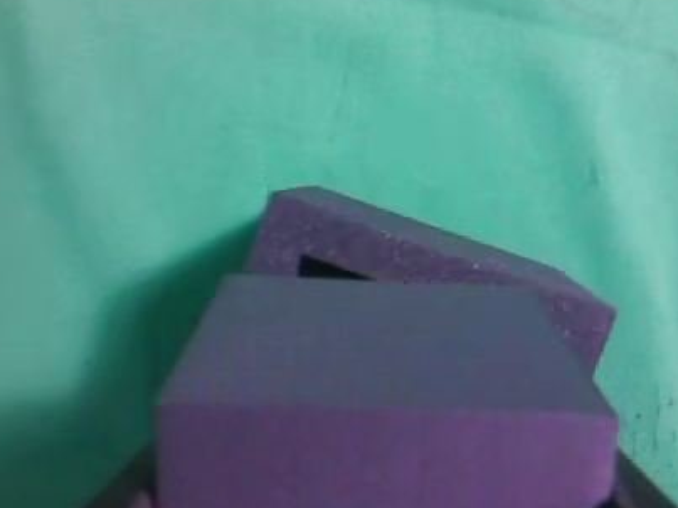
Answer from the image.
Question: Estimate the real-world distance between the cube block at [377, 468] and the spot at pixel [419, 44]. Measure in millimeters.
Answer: 183 millimetres

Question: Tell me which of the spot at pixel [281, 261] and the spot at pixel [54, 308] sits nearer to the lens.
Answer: The spot at pixel [281, 261]

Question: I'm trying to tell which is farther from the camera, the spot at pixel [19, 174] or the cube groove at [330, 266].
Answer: The spot at pixel [19, 174]

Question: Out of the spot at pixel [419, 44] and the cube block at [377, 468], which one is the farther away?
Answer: The spot at pixel [419, 44]

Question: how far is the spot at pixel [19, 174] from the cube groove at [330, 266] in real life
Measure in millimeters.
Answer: 128 millimetres

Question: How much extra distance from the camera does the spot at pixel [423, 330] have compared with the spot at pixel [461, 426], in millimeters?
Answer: 28 millimetres

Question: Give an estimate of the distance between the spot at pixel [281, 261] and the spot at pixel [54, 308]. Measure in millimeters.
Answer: 112 millimetres

